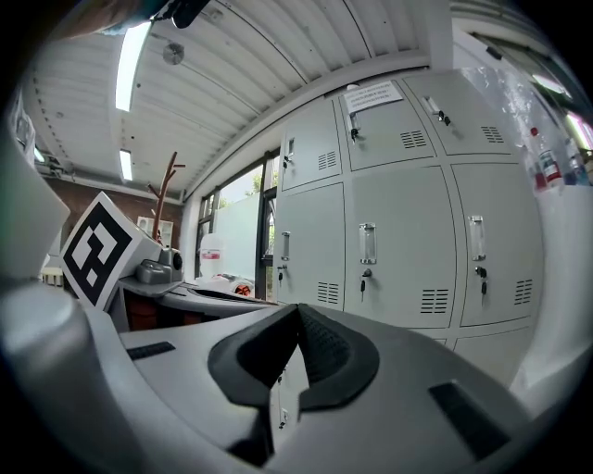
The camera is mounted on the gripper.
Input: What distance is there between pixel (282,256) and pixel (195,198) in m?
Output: 3.93 m
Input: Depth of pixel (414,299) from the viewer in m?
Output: 0.26 m
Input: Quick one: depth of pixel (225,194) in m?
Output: 2.70 m
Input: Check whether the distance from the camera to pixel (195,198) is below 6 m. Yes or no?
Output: yes
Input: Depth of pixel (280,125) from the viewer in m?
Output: 1.39 m
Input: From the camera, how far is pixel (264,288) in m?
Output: 1.62 m
